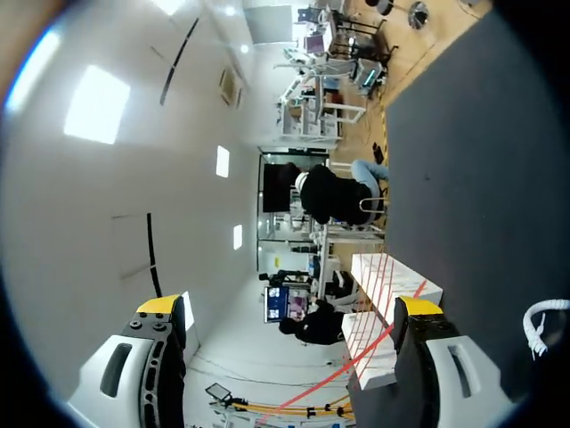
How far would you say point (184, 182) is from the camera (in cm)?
235.6

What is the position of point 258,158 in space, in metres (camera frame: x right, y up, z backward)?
(-0.976, 1.860, -5.599)

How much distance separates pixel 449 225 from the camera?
256 mm

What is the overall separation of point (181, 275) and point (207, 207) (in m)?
1.32

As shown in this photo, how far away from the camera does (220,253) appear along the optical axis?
12.470 feet

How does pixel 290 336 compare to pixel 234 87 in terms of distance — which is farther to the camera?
pixel 234 87

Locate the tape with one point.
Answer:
[374, 342]

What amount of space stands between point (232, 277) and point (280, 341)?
2.17 m

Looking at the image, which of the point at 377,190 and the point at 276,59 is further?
the point at 276,59

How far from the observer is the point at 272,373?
2.12 meters

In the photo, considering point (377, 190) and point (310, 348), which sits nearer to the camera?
point (377, 190)

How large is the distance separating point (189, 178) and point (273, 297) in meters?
2.13

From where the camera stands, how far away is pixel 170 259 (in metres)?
2.07

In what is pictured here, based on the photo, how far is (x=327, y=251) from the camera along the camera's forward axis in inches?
79.00

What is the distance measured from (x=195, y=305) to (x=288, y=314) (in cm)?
156.4

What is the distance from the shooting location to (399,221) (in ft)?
1.48

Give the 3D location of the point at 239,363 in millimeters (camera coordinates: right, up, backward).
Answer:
(-819, -2333, -2277)

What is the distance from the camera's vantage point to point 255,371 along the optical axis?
2.13m
